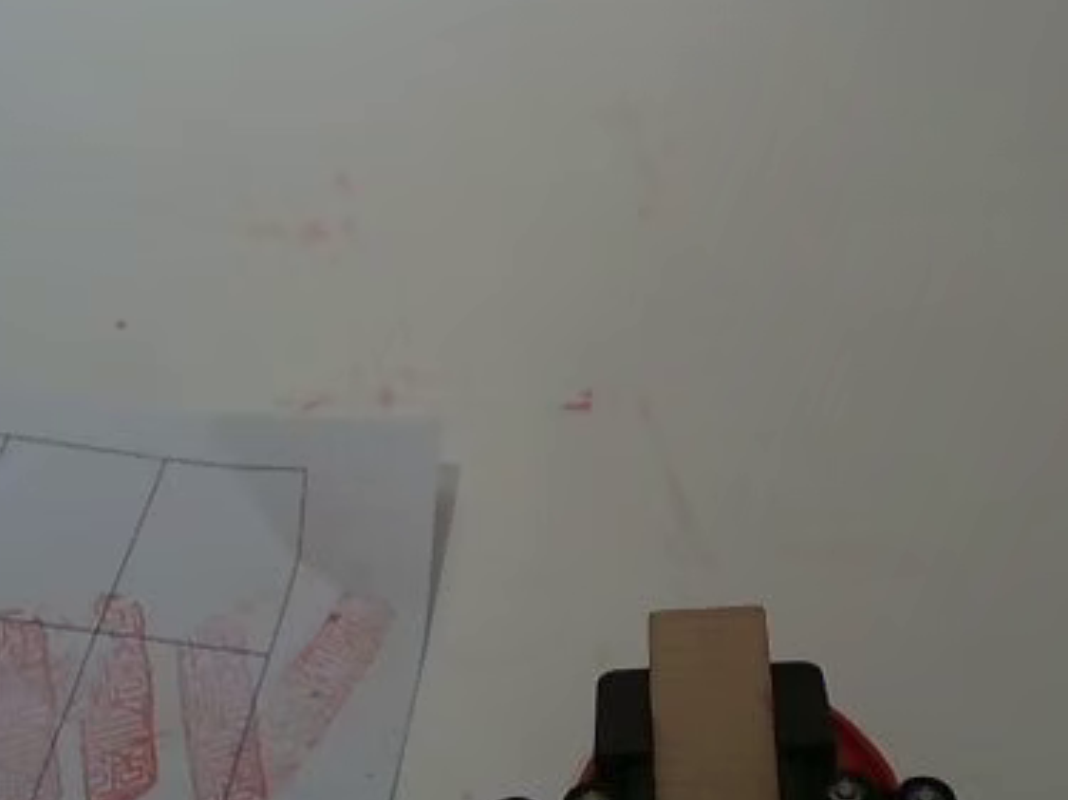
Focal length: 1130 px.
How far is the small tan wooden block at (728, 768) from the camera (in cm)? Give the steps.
True size ~ 1.6 cm
Opposite edges: (657, 773), (776, 766)
Size in pixels = sqrt((776 - 657)**2 + (773 - 766)**2) = 119 px
Depth = focal length * true size / size in pixels = 1130 * 1.6 / 119 = 15.2 cm
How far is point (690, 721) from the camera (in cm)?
15.4
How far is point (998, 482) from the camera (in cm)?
26.1
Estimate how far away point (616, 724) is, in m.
0.15
